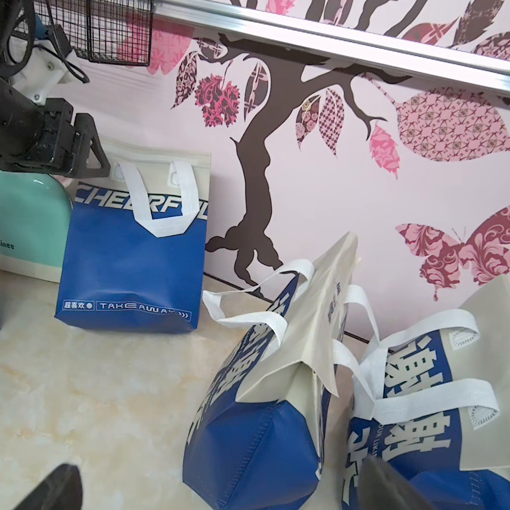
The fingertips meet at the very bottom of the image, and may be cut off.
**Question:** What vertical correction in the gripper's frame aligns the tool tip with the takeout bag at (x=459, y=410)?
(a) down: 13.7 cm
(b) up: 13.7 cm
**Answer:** a

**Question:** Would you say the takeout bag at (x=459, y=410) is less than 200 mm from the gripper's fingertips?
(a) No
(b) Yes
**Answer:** a

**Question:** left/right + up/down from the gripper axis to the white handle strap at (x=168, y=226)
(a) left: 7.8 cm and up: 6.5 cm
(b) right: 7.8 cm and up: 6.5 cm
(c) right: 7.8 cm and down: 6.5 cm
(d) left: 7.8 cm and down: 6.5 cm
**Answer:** d

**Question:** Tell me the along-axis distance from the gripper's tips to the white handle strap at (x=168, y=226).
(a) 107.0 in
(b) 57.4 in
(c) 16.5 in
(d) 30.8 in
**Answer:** c

